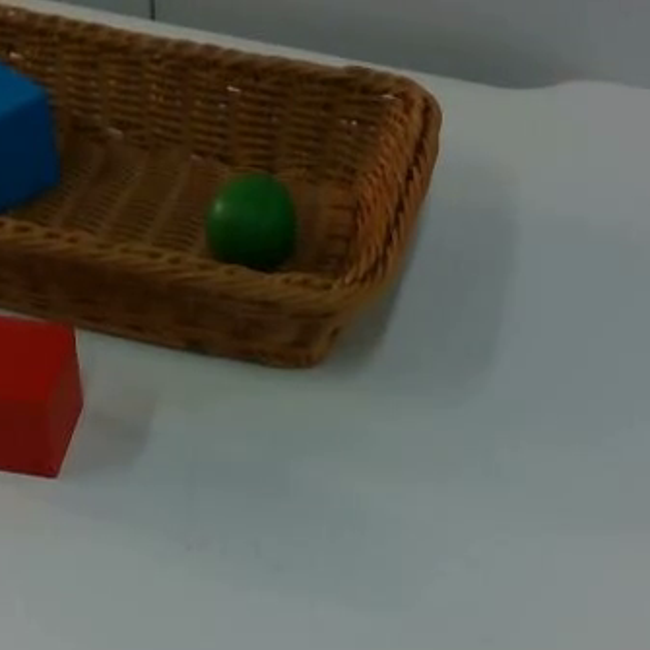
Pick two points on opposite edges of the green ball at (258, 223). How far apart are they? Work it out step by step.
True span ≈ 4.2 cm
Edges: (206, 223), (295, 223)
Span in pixels = 295 - 206 = 89 px
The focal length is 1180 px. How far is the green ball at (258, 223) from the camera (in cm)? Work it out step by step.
Distance = focal length × true span / span in pixels = 1180 × 4.2 / 89 = 55.7 cm
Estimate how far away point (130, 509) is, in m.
0.506
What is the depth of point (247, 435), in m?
0.536
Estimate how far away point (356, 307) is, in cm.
50.3
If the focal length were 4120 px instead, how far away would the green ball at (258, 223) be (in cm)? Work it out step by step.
Distance = focal length × true span / span in pixels = 4120 × 4.2 / 89 = 194.4 cm
